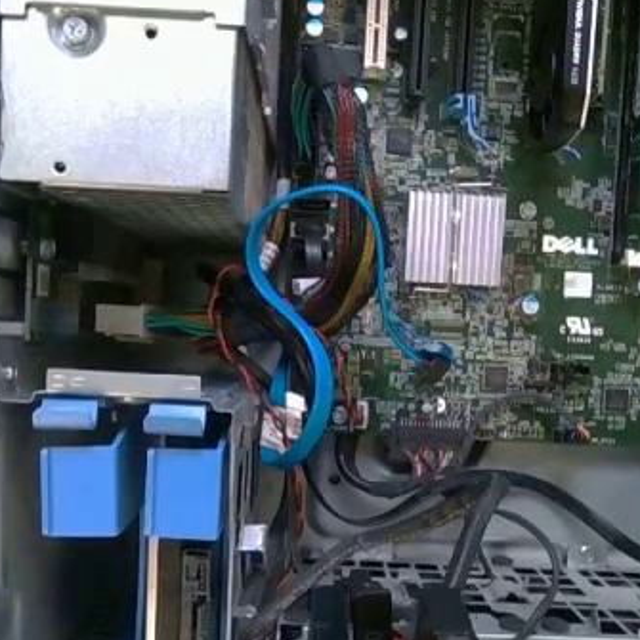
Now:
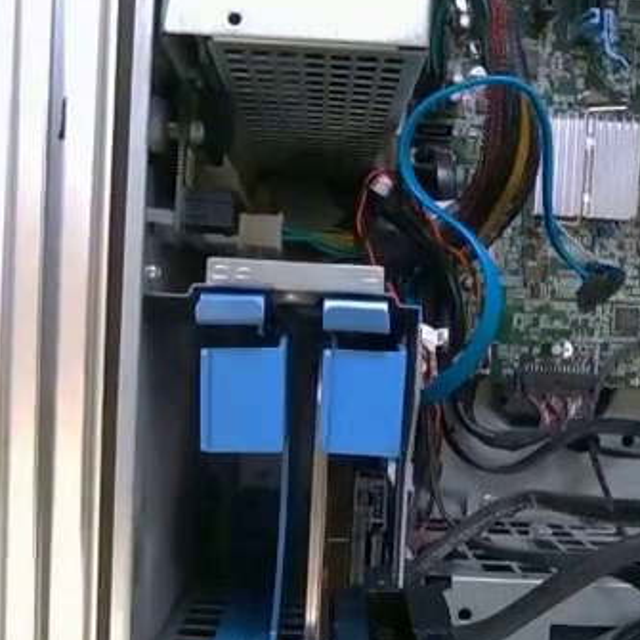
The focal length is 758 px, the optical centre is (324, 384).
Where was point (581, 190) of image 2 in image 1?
[450, 259]
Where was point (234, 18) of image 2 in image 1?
[59, 166]
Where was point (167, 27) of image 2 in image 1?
[0, 175]
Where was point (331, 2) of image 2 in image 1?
[144, 152]
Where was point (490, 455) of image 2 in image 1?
[369, 503]
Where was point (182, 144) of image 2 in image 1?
[31, 261]
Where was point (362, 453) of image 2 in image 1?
[184, 538]
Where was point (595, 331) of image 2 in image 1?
[466, 388]
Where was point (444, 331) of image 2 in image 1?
[304, 401]
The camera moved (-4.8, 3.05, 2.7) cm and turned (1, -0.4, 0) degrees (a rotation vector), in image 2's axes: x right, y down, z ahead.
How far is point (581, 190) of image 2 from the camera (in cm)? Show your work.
Match in image 1: (450, 259)
Lens distortion: small
With the camera's turn undone = (450, 259) rotated by (-1, 0.4, 0) degrees = (455, 272)
Disparity in x = 455 - 581 = -126 px
Pixels from centre = 455 - 324 = 131 px
Depth = (focal length × move right - pixels from centre × move ahead) / disparity = (758 × (-4.8) - 131 × 2.7) / (-126) = (-3638.4 - 353.7) / (-126) = -3992.1 / (-126) = 31.7 cm
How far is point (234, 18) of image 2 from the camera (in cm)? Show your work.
Match in image 1: (59, 166)
Lens distortion: small
With the camera's turn undone = (59, 166) rotated by (-1, 0.4, 0) degrees = (66, 181)
Disparity in x = 66 - 234 = -168 px
Pixels from centre = 66 - 324 = -258 px
Depth = (focal length × move right - pixels from centre × move ahead) / disparity = (758 × (-4.8) - (-258) × 2.7) / (-168) = (-3638.4 - (-696.6)) / (-168) = -2941.8 / (-168) = 17.5 cm
